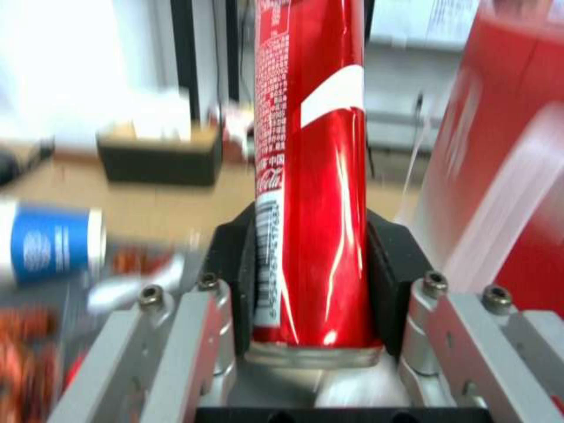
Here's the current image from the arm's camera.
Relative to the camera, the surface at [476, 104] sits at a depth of 20.5cm.
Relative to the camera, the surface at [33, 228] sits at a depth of 37.0cm.
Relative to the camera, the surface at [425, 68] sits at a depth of 266.0cm.
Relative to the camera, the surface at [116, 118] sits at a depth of 62.8cm.
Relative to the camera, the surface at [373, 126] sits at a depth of 288.6cm.
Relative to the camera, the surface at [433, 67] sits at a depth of 264.8cm.
